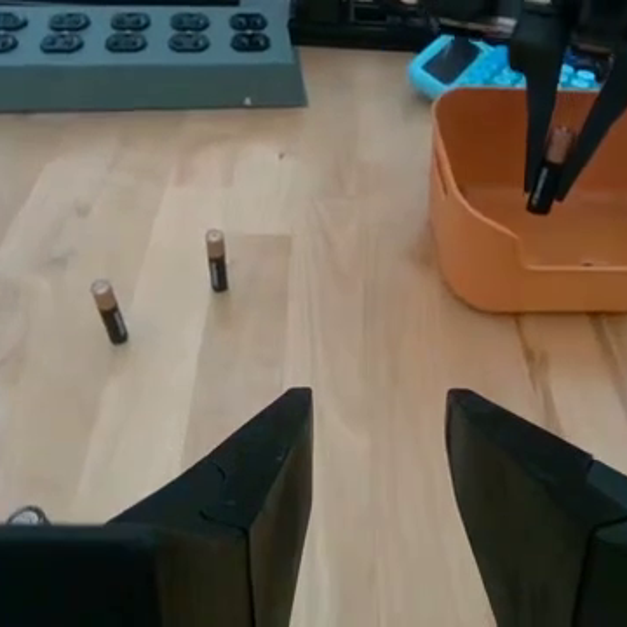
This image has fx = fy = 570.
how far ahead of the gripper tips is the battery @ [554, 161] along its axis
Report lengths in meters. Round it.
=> 0.22
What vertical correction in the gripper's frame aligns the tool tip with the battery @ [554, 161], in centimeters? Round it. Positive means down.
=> -3
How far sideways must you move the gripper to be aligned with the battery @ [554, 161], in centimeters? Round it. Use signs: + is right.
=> +11
